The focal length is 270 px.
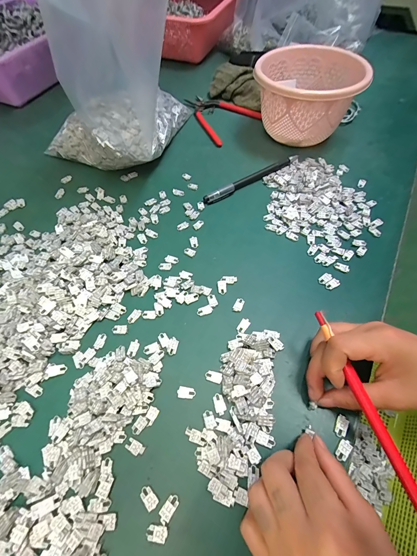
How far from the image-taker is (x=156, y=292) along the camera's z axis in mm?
276

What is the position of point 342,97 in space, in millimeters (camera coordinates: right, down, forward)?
(161, -216, 319)

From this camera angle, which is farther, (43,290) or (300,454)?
(43,290)

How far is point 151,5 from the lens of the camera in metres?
0.205

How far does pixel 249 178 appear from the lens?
0.372m

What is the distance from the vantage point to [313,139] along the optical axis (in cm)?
40.4

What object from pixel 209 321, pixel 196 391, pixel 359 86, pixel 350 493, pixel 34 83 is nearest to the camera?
pixel 350 493

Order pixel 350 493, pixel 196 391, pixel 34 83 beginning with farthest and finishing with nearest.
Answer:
pixel 34 83, pixel 196 391, pixel 350 493

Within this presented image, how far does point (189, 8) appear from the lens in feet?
1.901

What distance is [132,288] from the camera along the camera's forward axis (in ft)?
0.911

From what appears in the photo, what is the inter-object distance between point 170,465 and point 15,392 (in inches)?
5.72

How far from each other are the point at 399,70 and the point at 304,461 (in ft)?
2.396

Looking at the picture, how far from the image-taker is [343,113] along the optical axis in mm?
353

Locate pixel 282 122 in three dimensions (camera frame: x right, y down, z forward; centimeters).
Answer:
(10.4, -21.9, 37.4)

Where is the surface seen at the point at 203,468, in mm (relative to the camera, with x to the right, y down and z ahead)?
(-4, 139, 194)

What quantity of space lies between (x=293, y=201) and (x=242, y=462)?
0.284 meters

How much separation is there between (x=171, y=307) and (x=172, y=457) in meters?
0.125

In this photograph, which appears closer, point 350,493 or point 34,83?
point 350,493

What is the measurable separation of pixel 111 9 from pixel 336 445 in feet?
1.302

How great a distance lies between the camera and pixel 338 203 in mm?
336

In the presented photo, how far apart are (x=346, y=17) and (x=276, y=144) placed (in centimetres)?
41.6

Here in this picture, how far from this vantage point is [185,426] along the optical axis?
211 millimetres

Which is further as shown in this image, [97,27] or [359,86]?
[359,86]
